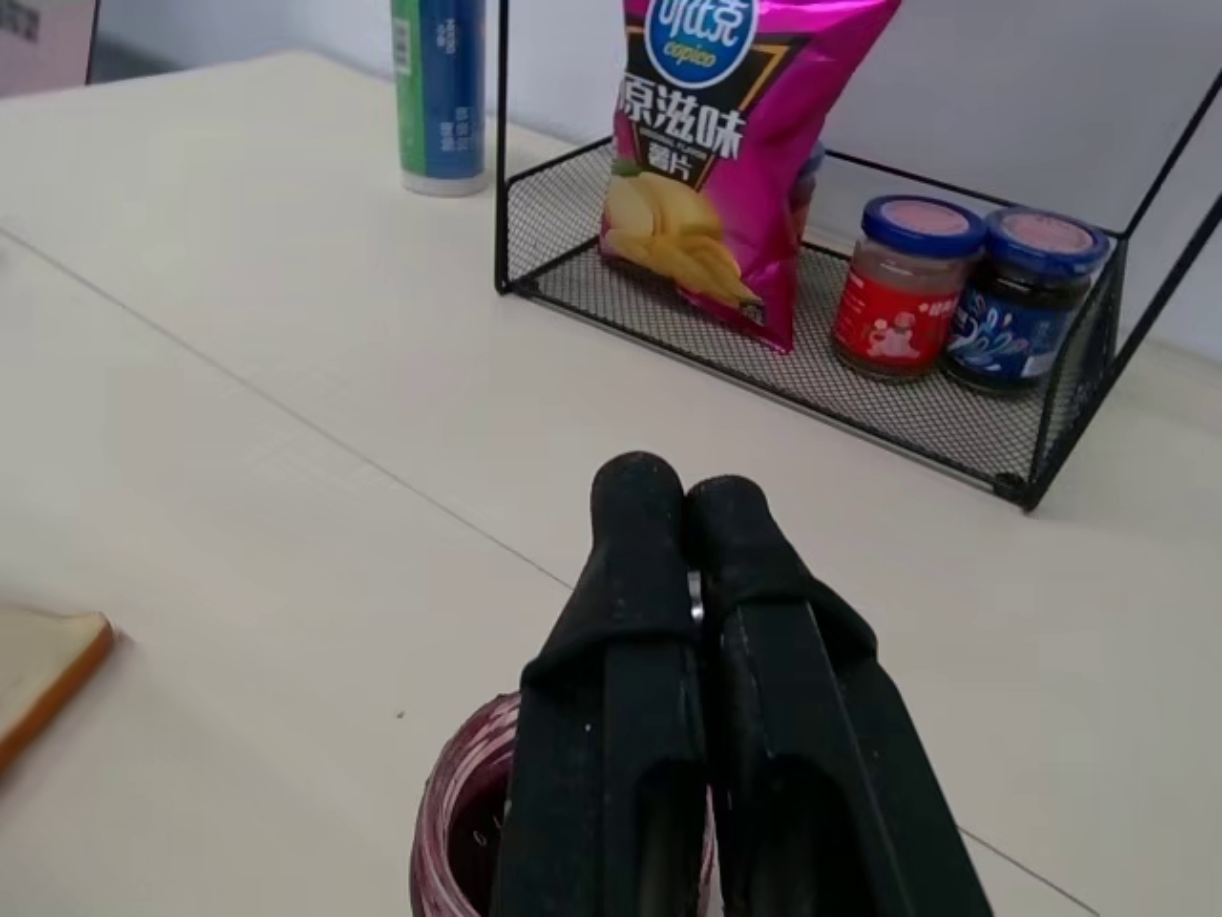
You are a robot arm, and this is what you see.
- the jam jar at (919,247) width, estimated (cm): 5.4
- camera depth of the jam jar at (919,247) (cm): 35.2
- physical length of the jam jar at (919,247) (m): 0.089
